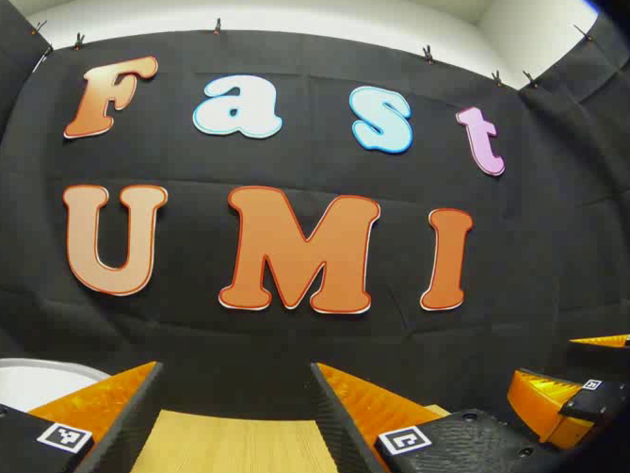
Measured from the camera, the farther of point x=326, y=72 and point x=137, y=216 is point x=326, y=72.
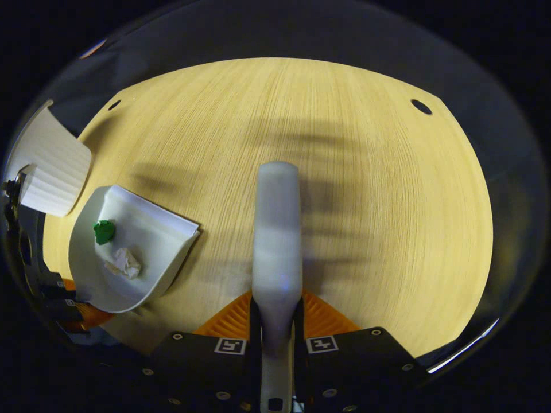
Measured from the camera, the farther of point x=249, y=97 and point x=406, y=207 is point x=249, y=97.
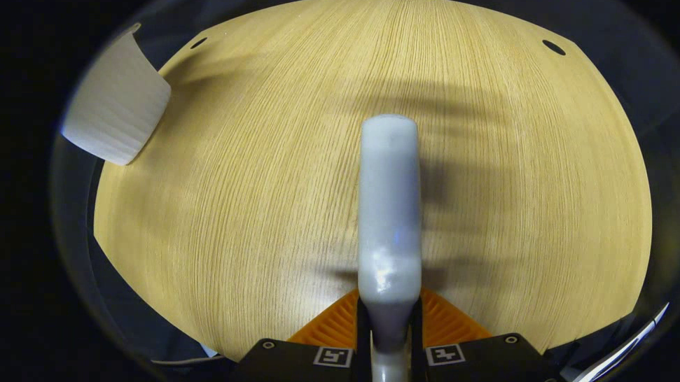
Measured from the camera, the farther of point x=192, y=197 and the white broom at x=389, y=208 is point x=192, y=197.
